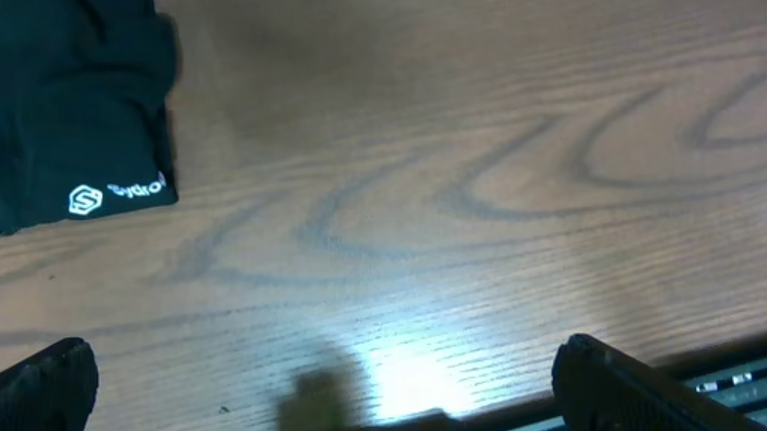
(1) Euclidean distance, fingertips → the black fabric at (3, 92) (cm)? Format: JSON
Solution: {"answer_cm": 33.2}
